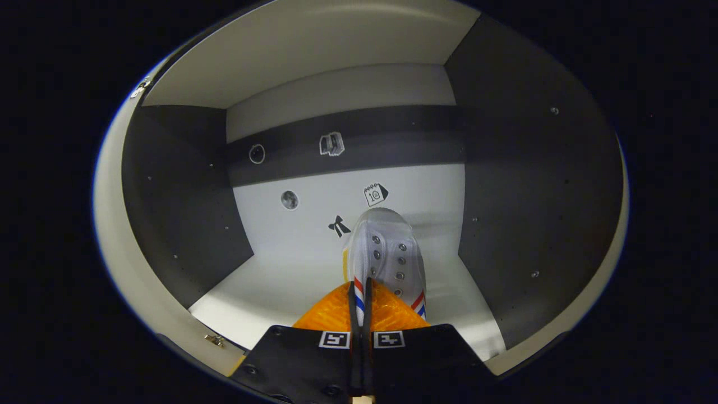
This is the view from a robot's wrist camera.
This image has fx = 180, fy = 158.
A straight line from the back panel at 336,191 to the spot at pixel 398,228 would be 176 mm long.
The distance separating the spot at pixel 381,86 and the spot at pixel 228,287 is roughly 524 mm.
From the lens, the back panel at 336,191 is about 313 mm away.
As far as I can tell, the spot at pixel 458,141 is 256 mm from the camera.
